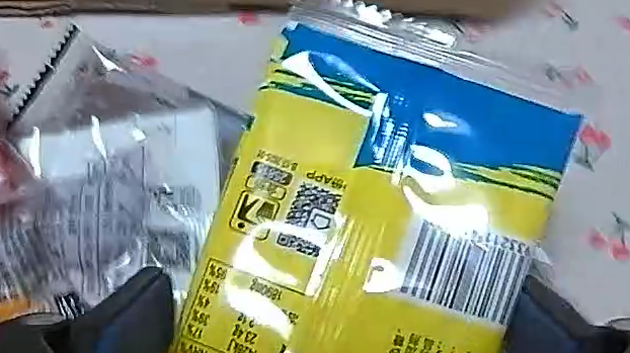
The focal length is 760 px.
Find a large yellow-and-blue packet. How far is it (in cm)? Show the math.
Location: (387, 196)
Endpoints: (208, 236), (501, 340)
Apparent span = √((501 − 208)² + (340 − 236)²) = 311 px
Real span ≈ 5.4 cm
Depth = focal length × real span / apparent span = 760 × 5.4 / 311 = 13.2 cm
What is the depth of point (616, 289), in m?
0.21
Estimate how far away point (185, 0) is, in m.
0.25
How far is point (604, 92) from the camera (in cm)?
25.9
